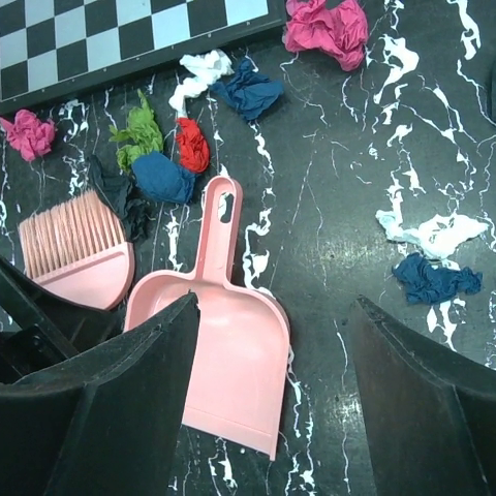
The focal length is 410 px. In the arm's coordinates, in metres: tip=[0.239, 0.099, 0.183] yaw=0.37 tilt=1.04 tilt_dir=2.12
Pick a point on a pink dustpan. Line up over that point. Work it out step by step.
Pink dustpan: pixel (224, 340)
Spot straight below the gripper: (337, 309)
Gap right in the image ≈ -0.092 m
Gap up in the image ≈ -0.025 m
Image right, in the arm's axes = (cos(yaw), sin(yaw)) = (cos(0.37), sin(0.37)) = (0.932, 0.362)
Image up, in the arm's axes = (-sin(yaw), cos(yaw)) = (-0.362, 0.932)
Move = gap right × image right + gap up × image up = -0.092 × (0.932, 0.362) + (-0.025) × (-0.362, 0.932) = (-0.077, -0.057) m
Goal = tip + move = (0.239, 0.099) + (-0.077, -0.057) = (0.162, 0.042) m
Distance to move = √((-0.077)² + (-0.057)²) = 0.096 m
Lined up already (within 0.02 m)? 0.096 ≥ 0.02, so no
